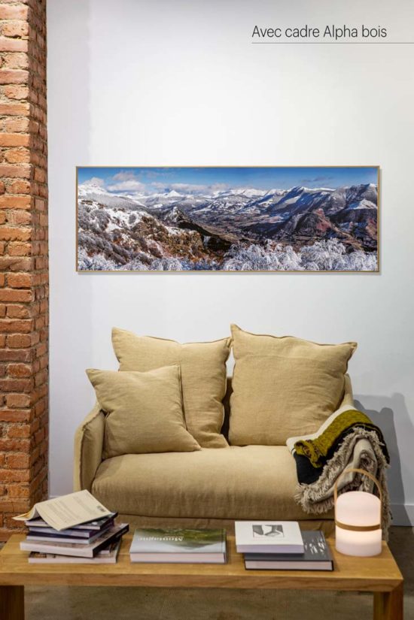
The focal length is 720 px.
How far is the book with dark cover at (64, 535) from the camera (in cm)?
230.7
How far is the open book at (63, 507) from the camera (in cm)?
237.9
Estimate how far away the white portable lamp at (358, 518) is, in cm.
237.5
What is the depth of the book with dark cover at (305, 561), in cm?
225.2
